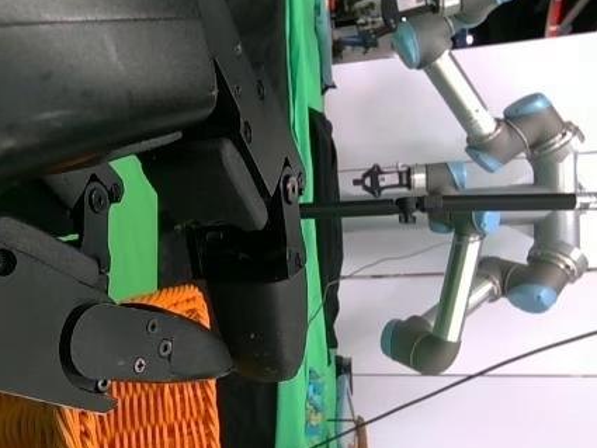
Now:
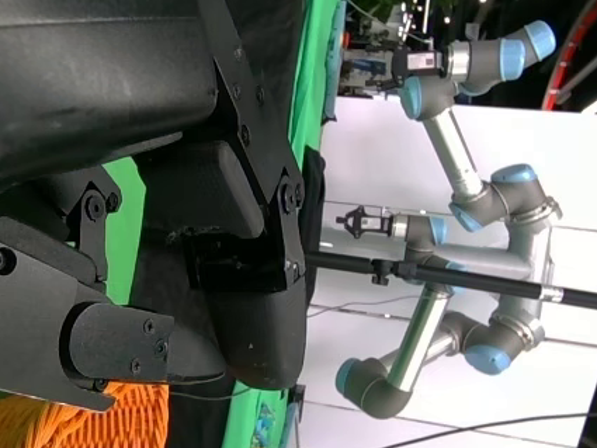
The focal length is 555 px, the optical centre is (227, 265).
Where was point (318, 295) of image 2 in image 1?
[347, 258]
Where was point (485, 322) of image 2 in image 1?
[523, 261]
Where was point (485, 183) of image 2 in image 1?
[498, 120]
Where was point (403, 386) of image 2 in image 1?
[451, 337]
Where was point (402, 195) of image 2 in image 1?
[416, 150]
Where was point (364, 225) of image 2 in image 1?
[382, 182]
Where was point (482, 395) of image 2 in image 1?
[533, 333]
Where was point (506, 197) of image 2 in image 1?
[523, 130]
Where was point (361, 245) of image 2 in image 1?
[383, 196]
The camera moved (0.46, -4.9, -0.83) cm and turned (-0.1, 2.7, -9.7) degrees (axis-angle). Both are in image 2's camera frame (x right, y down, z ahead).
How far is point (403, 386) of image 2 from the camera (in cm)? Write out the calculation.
Same point in image 1: (451, 337)
Lens distortion: small
With the camera's turn undone = (451, 337) rotated by (0.1, -2.7, 9.7) degrees = (406, 369)
Shift in y = 369 - 386 = -17 px
Pixels from centre = 369 - 265 = 104 px
Depth = (focal length × move down - pixels from centre × move ahead) / shift = (555 × (-4.9) - 104 × (-0.83)) / (-17) = (-2719.5 - (-86.32)) / (-17) = -2633.18 / (-17) = 154.9 cm
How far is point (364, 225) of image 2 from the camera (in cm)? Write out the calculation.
Same point in image 1: (382, 182)
Lens distortion: small
With the camera's turn undone = (382, 182) rotated by (0.1, -2.7, 9.7) degrees = (366, 207)
Shift in y = 207 - 225 = -18 px
Pixels from centre = 207 - 265 = -58 px
Depth = (focal length × move down - pixels from centre × move ahead) / shift = (555 × (-4.9) - (-58) × (-0.83)) / (-18) = (-2719.5 - 48.14) / (-18) = -2767.64 / (-18) = 153.8 cm
